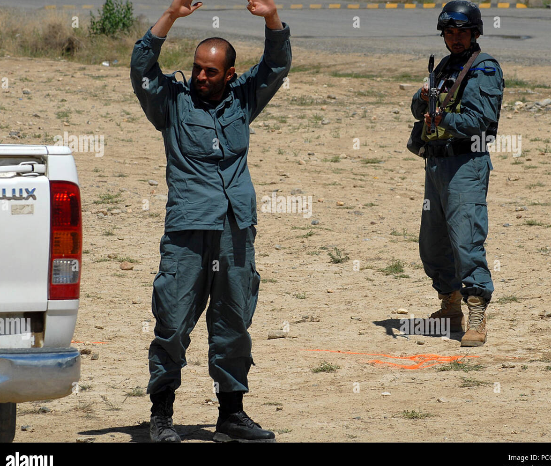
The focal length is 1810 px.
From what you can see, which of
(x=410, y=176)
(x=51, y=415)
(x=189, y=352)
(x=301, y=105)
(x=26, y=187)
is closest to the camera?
(x=26, y=187)

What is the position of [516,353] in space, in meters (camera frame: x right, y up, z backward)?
(1.48, -0.74, -11.10)

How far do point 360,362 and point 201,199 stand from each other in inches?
135

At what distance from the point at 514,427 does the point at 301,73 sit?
23473 mm

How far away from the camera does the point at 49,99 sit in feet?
84.4

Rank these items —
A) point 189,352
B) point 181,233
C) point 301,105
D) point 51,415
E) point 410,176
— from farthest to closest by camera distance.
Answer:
point 301,105
point 410,176
point 189,352
point 51,415
point 181,233

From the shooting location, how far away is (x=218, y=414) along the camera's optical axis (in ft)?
30.4

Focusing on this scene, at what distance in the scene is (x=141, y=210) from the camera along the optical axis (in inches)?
713

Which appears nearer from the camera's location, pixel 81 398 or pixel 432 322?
pixel 81 398

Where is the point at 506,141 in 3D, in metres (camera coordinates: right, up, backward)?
(2.92, 1.16, -22.88)

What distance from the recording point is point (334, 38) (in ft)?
128

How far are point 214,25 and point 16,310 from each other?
3458 centimetres

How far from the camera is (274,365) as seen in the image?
35.6 ft

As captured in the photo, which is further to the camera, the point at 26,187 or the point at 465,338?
the point at 465,338

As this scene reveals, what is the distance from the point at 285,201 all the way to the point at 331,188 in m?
1.03

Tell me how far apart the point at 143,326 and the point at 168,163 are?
4.30 m

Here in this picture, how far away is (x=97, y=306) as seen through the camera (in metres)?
13.2

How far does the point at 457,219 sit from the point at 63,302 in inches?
199

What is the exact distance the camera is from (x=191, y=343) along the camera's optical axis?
11.8m

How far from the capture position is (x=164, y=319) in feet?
25.5

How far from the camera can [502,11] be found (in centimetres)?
4638

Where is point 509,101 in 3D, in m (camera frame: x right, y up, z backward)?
(3.41, 1.91, -26.35)
